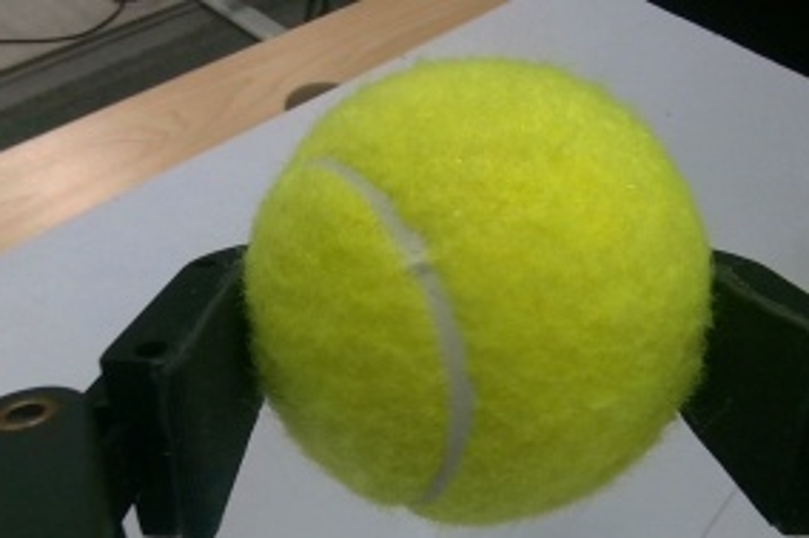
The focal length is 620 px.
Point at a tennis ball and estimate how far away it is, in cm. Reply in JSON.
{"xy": [479, 263], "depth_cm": 7.6}
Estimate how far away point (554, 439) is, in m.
0.082
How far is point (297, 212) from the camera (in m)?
0.084
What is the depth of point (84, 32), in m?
1.594
